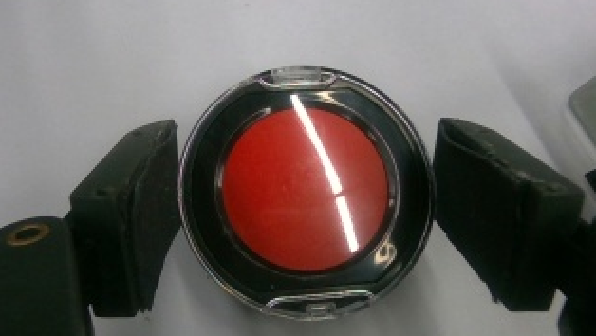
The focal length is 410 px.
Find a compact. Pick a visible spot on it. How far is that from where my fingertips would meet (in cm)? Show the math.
Where the fingertips would meet: pixel (309, 181), depth ~ 11.2 cm
Compact: pixel (306, 181), depth ~ 8.8 cm
Forward = object depth - fingertip depth = 8.8 - 11.2 = -2.4 cm
Right of the fingertips ~ -0.2 cm
Down from the fingertips ~ -0.1 cm
Straight-line distance = sqrt(forward**2 + right**2 + down**2) = sqrt((-2.4)**2 + (-0.2)**2 + (-0.1)**2) = 2.4 cm
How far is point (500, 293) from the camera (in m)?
0.08
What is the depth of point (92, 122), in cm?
12.7
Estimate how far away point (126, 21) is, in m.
0.14
